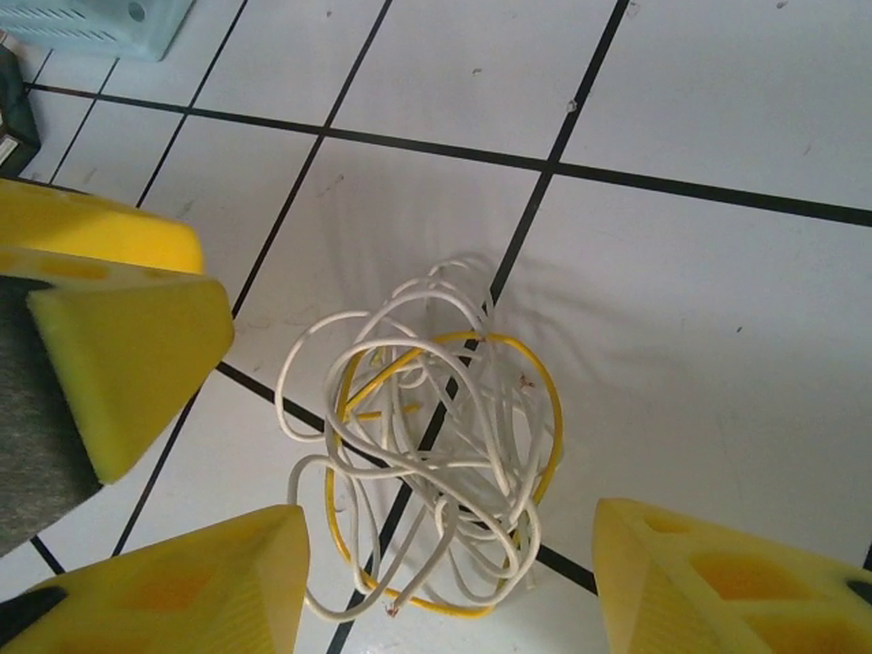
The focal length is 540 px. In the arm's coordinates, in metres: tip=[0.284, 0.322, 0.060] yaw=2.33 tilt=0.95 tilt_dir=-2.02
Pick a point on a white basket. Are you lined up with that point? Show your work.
White basket: pixel (116, 27)
Where the gripper would land if it went straight down: (510, 536)
Offset right in the picture ≈ -0.186 m
Offset up in the picture ≈ 0.247 m
Picture right, in the arm's axes = (cos(yaw), sin(yaw)) = (cos(2.33), sin(2.33)) = (-0.688, 0.725)
Picture up, in the arm's axes = (-sin(yaw), cos(yaw)) = (-0.725, -0.688)
Move = offset right × picture right + offset up × picture up = -0.186 × (-0.688, 0.725) + 0.247 × (-0.725, -0.688) = (-0.051, -0.305) m
Target = tip + move = (0.284, 0.322) + (-0.051, -0.305) = (0.233, 0.017) m
Distance to move = √((-0.051)² + (-0.305)²) = 0.309 m
Lined up (within 0.02 m)? 0.309 ≥ 0.02, so no
